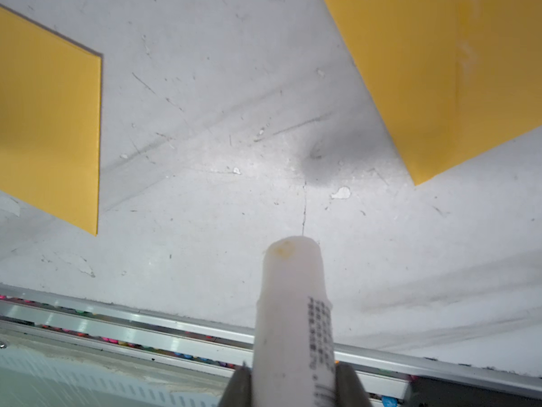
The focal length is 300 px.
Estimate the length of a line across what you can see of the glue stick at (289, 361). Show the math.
Physical size ~ 2.2 cm
Endpoints: (252, 361), (334, 361)
Size in the image = 334 - 252 = 82 px
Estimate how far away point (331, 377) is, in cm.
8.0
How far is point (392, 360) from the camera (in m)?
0.207
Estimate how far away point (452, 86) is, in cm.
11.8
